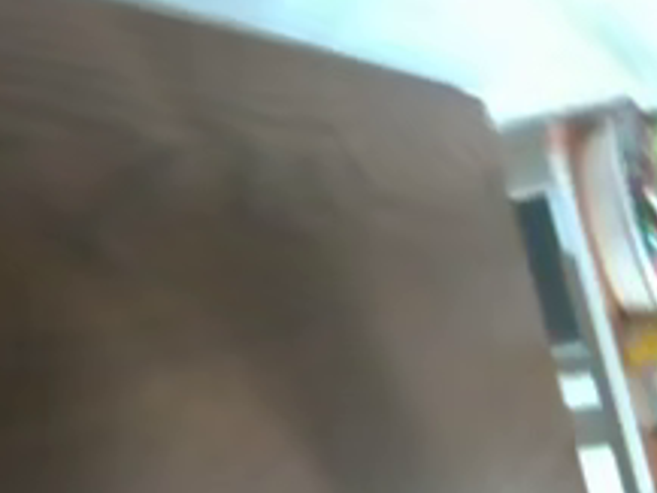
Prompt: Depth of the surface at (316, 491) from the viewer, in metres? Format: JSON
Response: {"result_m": 0.482}

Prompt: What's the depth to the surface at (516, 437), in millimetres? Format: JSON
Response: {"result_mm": 807}

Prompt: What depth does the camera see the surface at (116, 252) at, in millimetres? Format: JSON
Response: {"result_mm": 378}

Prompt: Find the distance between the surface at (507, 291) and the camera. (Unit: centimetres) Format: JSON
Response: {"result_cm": 88.6}

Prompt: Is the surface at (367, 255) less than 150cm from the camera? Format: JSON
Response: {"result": true}

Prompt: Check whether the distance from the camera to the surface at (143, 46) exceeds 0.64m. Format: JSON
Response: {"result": false}

